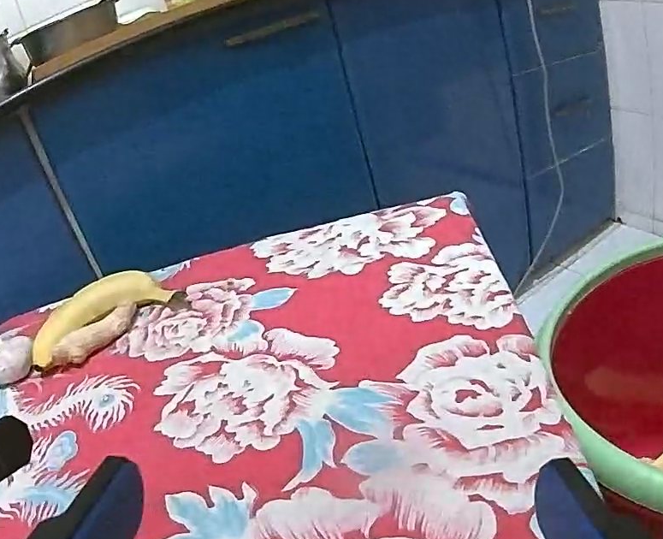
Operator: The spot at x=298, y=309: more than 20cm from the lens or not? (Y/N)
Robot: Y.
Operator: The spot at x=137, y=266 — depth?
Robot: About 71.7cm.
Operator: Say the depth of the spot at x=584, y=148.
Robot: About 116.5cm.
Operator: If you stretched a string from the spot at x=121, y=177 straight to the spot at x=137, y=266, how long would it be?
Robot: About 13.1cm.
